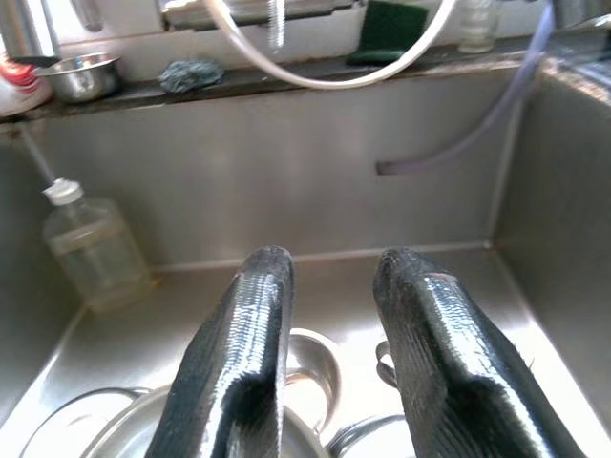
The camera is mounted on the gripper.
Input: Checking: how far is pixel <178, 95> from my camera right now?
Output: 0.381 m
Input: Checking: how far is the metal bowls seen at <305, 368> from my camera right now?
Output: 0.357 m
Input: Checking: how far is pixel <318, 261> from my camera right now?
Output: 0.496 m
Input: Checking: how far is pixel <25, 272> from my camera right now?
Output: 0.393 m
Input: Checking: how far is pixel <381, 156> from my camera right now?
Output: 0.417 m
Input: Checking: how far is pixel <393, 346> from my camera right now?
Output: 0.086 m
